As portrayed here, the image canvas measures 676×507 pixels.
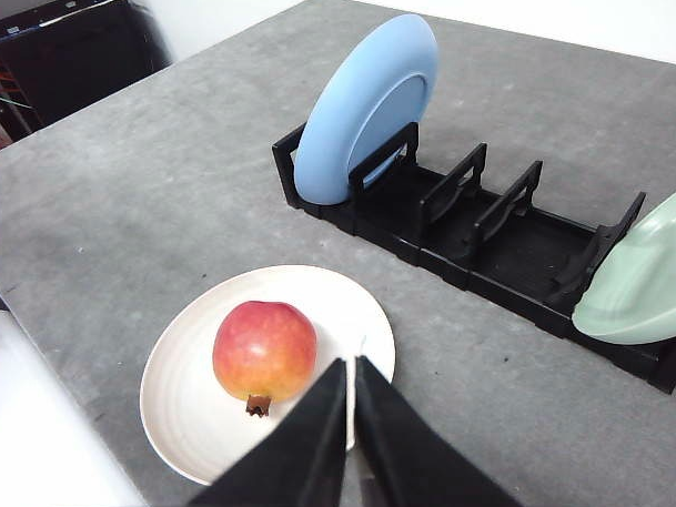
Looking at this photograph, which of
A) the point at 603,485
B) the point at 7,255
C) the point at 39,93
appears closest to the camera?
the point at 603,485

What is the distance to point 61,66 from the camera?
151.5 centimetres

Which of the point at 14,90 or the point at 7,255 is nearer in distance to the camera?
the point at 7,255

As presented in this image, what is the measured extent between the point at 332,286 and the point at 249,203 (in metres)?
0.189

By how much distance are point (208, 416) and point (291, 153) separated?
30.2 centimetres

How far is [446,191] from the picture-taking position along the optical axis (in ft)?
1.544

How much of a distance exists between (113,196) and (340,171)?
13.07 inches

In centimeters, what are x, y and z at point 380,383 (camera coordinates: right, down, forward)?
(0.9, 2.8, 10.8)

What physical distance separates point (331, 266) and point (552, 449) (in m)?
0.248

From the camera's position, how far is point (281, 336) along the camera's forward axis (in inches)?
14.38

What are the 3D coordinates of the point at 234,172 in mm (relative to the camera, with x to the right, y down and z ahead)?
(-130, -102, 634)

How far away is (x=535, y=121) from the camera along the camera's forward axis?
2.018 feet

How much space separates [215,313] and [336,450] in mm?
376

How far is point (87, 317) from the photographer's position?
0.493m

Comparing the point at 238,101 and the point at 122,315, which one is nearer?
the point at 122,315

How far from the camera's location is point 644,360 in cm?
35.4

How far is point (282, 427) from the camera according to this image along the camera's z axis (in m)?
0.089

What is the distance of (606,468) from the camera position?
0.327 m

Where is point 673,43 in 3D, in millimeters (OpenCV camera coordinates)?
(440, -275, 649)

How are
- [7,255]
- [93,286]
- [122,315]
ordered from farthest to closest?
[7,255], [93,286], [122,315]

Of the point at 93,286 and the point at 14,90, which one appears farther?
the point at 14,90

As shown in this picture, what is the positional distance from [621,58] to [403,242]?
18.62 inches

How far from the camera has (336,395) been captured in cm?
10.1
